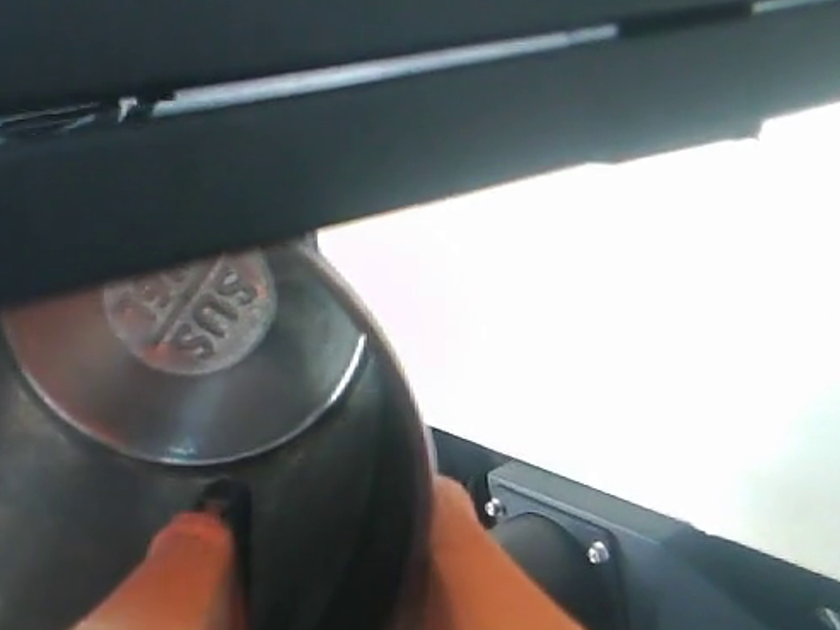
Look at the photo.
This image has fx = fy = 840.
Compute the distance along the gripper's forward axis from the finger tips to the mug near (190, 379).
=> Approximately 4.0cm
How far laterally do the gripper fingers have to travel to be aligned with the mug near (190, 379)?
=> 2.5cm to the left
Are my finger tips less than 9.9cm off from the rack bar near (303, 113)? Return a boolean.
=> True
